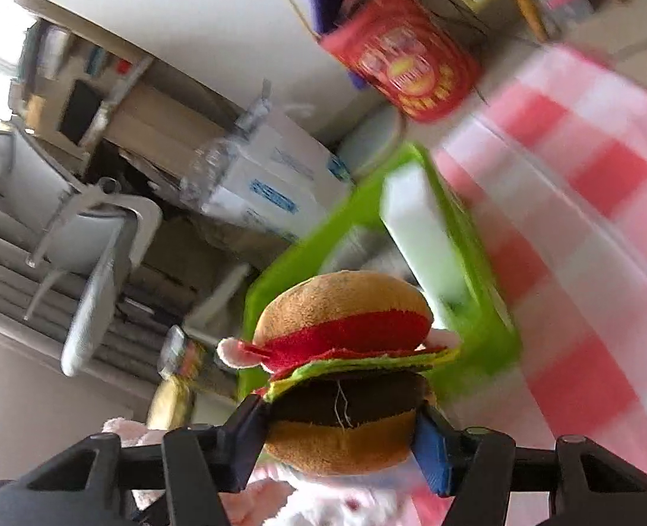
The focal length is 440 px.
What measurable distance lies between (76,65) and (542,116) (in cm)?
162.9

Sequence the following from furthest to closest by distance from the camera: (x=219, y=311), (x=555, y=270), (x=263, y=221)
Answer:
(x=219, y=311)
(x=263, y=221)
(x=555, y=270)

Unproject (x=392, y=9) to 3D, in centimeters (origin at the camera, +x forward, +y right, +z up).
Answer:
(86.6, 14.9, 57.1)

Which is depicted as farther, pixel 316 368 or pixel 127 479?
pixel 316 368

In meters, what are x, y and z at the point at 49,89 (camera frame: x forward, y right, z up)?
(1.459, -1.112, 0.734)

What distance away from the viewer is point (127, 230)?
3.917 feet

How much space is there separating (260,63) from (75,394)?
1.455m

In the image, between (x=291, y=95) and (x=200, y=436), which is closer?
(x=200, y=436)

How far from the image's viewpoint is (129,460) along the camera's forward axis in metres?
0.080

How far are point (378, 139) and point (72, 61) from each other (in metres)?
1.162

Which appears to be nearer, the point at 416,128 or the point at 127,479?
the point at 127,479

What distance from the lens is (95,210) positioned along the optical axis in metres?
1.151

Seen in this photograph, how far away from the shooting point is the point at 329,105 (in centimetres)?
134.9

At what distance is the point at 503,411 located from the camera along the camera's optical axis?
254 millimetres

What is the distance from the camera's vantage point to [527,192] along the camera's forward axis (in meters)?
0.324

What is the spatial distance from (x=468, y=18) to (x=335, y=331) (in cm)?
113.0

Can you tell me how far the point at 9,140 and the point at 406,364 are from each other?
59.66 inches

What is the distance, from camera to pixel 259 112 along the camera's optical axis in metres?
1.217

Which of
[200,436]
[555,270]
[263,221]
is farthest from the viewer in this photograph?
[263,221]

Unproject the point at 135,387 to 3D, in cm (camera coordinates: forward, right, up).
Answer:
(160.1, -75.5, -47.9)

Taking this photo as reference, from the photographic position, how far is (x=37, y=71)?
1.337 metres

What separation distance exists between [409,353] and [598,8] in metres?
1.057

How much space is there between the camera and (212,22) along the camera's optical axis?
113.8 centimetres
